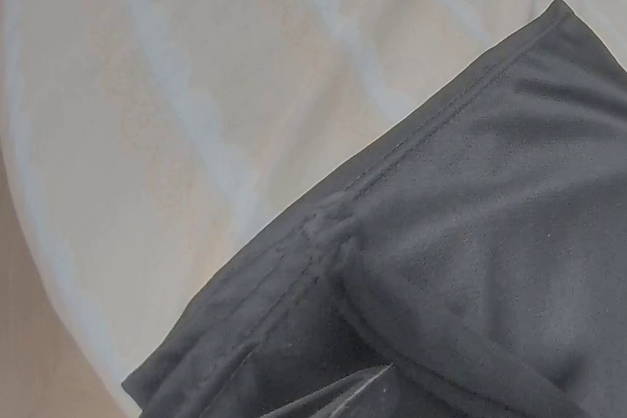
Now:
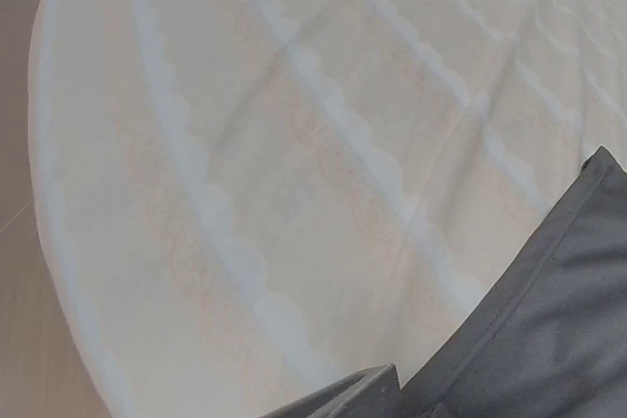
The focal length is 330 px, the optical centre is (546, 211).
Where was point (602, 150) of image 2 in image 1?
[559, 1]
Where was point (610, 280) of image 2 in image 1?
[558, 115]
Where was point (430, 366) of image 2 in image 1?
[347, 165]
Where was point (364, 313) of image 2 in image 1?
[281, 108]
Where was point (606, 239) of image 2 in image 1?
[556, 79]
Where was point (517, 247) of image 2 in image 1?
[456, 71]
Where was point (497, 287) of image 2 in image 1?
[431, 101]
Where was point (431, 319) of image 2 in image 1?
[353, 122]
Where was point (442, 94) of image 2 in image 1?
out of view
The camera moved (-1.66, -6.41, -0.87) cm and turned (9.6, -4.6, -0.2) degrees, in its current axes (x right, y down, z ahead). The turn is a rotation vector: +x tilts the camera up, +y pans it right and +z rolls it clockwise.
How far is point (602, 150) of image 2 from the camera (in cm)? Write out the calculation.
Match in image 1: (559, 1)
Lens distortion: too large to triangulate
Estimated depth ≈ 24.3 cm
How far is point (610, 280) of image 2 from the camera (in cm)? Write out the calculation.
Match in image 1: (558, 115)
Lens distortion: small
Corrected for the turn = (558, 115) rotated by (-9.6, 4.6, 0.2) degrees = (584, 172)
Shift in y = 172 - 280 = -108 px
Pixels from centre = 172 - 211 = -39 px
Depth = (focal length × move down - pixels from centre × move ahead) / shift = (330 × (-6.41) - (-39) × (-0.87)) / (-108) = (-2115.3 - 33.93) / (-108) = -2149.23 / (-108) = 19.9 cm
